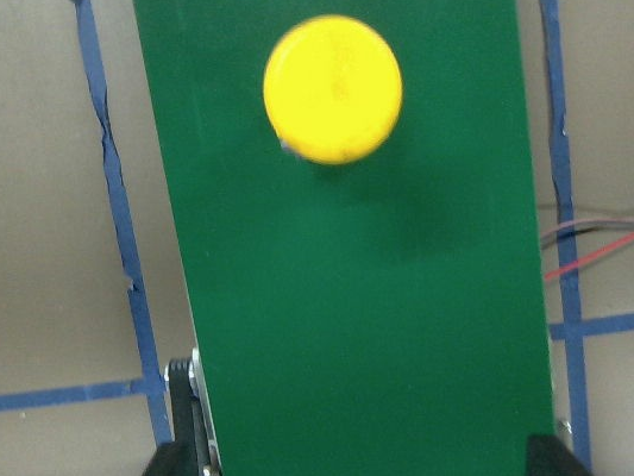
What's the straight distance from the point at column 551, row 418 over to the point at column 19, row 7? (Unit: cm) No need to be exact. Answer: 33
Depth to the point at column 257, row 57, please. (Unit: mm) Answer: 223
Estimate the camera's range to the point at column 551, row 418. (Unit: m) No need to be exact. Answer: 0.24
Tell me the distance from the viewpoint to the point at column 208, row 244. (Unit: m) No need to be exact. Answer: 0.23
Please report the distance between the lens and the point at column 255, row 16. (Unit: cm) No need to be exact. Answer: 22
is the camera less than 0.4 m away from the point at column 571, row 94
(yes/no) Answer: yes
